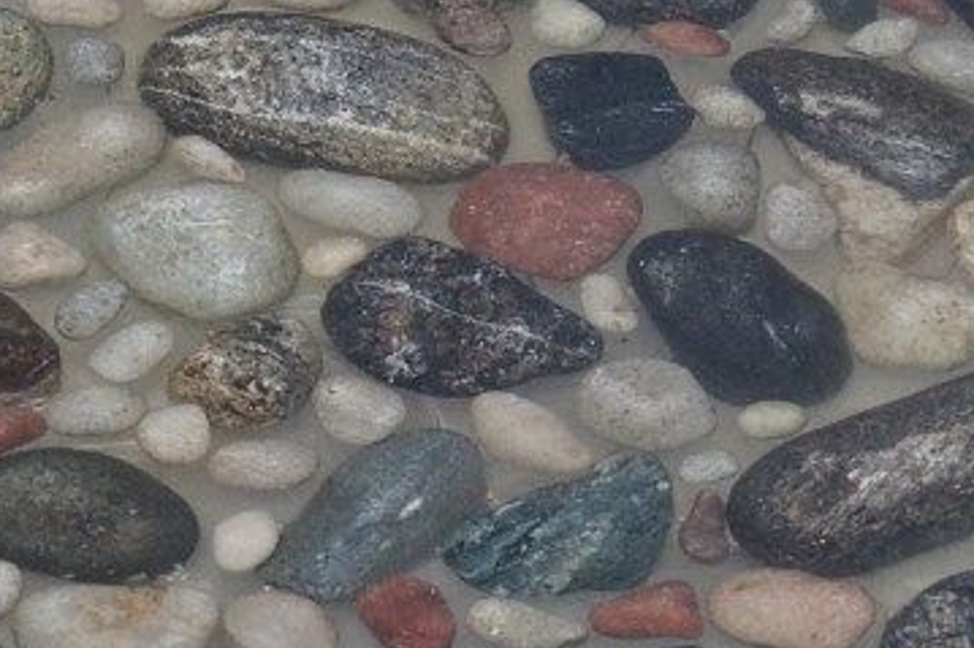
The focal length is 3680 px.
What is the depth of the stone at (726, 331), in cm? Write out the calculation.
Endpoints: (639, 242), (832, 398)
Actual size ≈ 6.9 cm
Size in pixels = sqrt((832 - 639)^2 + (398 - 242)^2) = 248 px
Distance from the camera = focal length * actual size / size in pixels = 3680 * 6.9 / 248 = 102.4 cm
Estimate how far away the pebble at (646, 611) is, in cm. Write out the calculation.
Endpoints: (588, 618), (705, 618)
Actual size ≈ 2.9 cm
Size in pixels = 705 - 588 = 117 px
Distance from the camera = focal length * actual size / size in pixels = 3680 * 2.9 / 117 = 91.2 cm
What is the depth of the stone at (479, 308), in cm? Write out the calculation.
Endpoints: (346, 271), (587, 371)
Actual size ≈ 8.0 cm
Size in pixels = sqrt((587 - 346)^2 + (371 - 271)^2) = 261 px
Distance from the camera = focal length * actual size / size in pixels = 3680 * 8.0 / 261 = 112.8 cm
